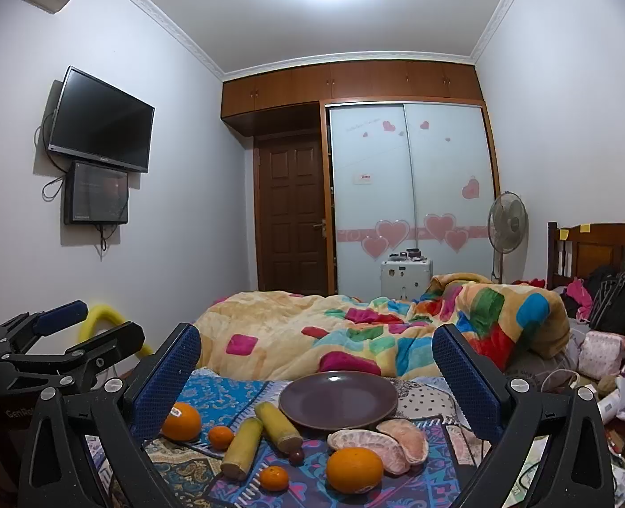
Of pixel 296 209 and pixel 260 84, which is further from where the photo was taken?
pixel 296 209

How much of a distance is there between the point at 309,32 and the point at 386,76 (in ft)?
2.62

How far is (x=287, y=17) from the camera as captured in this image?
1535 millimetres

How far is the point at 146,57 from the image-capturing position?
124.0 centimetres

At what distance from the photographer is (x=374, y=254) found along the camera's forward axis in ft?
7.34

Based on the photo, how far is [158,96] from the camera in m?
1.47

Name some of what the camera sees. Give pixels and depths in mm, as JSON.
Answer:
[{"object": "plate", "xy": [338, 401], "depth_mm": 418}, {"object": "patterned cloth", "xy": [182, 458], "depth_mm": 256}]

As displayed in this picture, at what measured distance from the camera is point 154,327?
4.928 ft

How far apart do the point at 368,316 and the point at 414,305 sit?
0.787 ft

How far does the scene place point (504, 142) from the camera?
1726mm

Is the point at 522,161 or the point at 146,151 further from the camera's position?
the point at 522,161

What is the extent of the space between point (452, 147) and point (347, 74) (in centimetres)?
116.2

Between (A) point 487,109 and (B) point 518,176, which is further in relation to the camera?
(A) point 487,109

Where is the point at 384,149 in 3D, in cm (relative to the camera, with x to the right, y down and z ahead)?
(61.5, -88.7, 216.7)

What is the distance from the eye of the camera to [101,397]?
0.06 metres

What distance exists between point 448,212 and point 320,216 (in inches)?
52.28

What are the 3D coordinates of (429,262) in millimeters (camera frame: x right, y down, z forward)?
(817, 64, 1806)

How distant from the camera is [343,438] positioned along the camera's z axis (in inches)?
11.47
